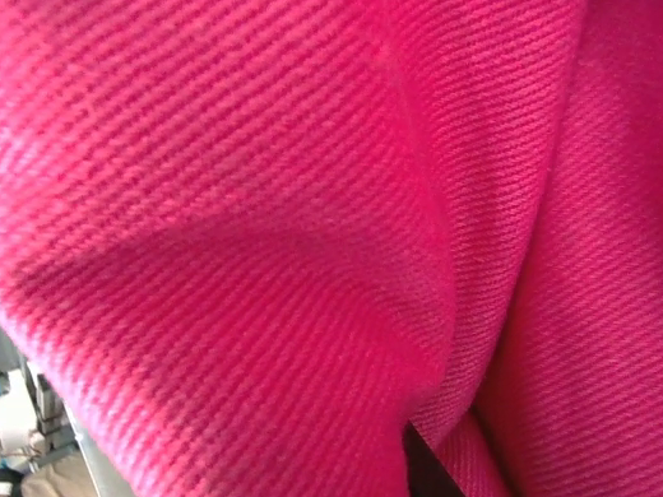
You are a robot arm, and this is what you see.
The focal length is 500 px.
- Need the farther of the spot at (101,138) and the spot at (645,453) from the camera.
- the spot at (645,453)
- Checking: how far is the spot at (603,179) from my camera right now?
- 8.1 cm
- How far are the spot at (562,324) and the spot at (645,453) from each other?
- 2.4 cm
- quick check: the spot at (358,74) or the spot at (644,460) closer to cam?
- the spot at (358,74)
- what is distance of the spot at (638,409) to the camera
- 8.1 cm
- Distance between the spot at (101,138) and the spot at (358,74) please
- 2.7 cm
- how far away is the spot at (644,460) from the spot at (603,179)
- 4.7 cm
